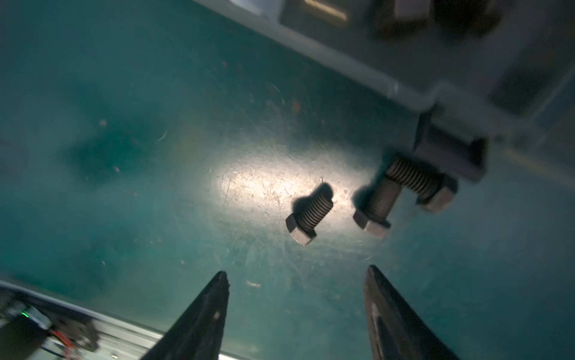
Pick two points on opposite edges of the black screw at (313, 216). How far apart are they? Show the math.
Real span ~ 3.5 cm
Edges: (291, 235), (332, 201)
Span in pixels = sqrt((332 - 291)**2 + (235 - 201)**2) = 53 px
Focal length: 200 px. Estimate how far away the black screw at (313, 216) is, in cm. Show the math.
Distance = focal length * real span / span in pixels = 200 * 3.5 / 53 = 13.2 cm
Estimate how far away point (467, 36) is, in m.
0.098
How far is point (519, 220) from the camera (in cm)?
12.2
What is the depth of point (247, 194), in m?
0.156
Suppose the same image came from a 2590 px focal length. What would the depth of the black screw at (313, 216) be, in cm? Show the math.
Distance = focal length * real span / span in pixels = 2590 * 3.5 / 53 = 171.0 cm
